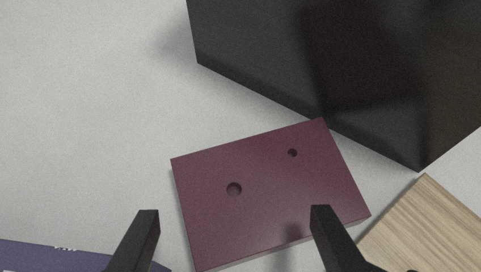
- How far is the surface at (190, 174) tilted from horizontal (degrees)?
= 0
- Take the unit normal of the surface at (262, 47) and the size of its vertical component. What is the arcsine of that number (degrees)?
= 0
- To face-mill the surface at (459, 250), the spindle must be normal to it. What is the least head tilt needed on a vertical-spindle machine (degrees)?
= 0
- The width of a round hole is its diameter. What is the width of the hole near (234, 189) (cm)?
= 0.9
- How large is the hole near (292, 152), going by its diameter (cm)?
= 0.6
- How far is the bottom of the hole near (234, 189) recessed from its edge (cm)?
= 0.7
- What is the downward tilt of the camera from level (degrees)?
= 62
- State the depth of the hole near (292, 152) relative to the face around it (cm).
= 0.8
